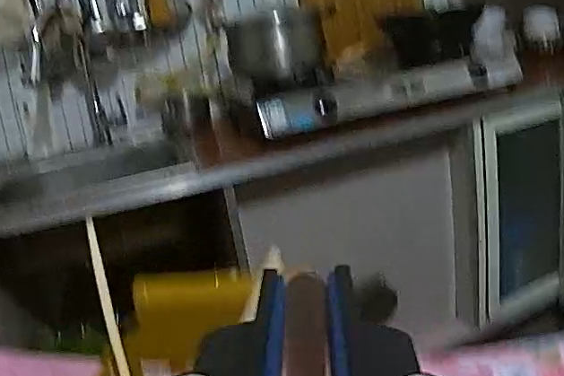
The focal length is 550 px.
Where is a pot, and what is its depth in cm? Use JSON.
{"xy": [278, 45], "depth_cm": 128.3}
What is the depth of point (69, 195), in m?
1.018
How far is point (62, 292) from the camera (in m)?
1.365
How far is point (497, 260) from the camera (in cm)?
137.7
